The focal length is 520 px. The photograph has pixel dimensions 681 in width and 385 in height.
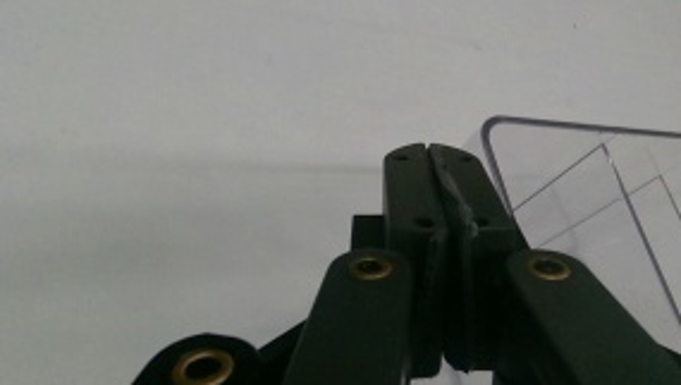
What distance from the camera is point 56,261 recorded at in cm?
16.8

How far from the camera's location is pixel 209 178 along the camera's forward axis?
196mm

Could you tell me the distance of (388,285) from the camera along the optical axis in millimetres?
71

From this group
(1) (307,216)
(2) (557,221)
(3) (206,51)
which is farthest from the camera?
(2) (557,221)

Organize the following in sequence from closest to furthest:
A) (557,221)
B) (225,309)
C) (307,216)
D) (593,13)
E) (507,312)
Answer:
(507,312) → (225,309) → (307,216) → (557,221) → (593,13)

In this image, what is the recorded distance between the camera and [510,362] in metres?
0.076

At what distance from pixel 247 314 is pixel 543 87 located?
20.9cm

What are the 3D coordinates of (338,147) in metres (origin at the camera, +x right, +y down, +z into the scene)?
(0.000, -0.019, 0.221)

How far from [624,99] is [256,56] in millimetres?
230

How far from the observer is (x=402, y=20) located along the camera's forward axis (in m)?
0.273

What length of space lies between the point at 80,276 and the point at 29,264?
1.4 centimetres

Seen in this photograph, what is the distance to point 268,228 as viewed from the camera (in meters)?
0.195

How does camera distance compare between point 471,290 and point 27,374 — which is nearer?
point 471,290

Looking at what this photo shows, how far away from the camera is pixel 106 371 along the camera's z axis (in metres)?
0.158

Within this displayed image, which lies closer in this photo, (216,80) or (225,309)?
(225,309)

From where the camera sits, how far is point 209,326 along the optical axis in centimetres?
17.2

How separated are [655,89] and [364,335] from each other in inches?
13.70

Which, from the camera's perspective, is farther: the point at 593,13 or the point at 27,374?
the point at 593,13

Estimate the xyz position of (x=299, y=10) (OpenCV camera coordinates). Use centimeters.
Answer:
(-1.9, -8.7, 25.1)

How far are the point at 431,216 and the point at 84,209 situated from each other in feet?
0.435

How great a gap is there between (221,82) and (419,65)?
0.101 m

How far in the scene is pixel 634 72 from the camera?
0.327 meters

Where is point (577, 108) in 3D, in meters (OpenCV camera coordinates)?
(0.137, -0.049, 0.288)
